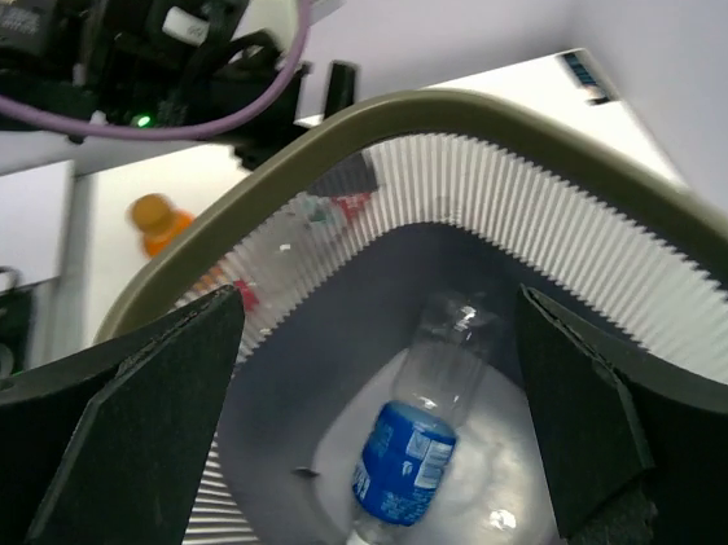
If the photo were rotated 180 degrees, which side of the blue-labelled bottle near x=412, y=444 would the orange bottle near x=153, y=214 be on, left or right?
Right.
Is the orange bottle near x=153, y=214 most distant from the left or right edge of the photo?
Right.
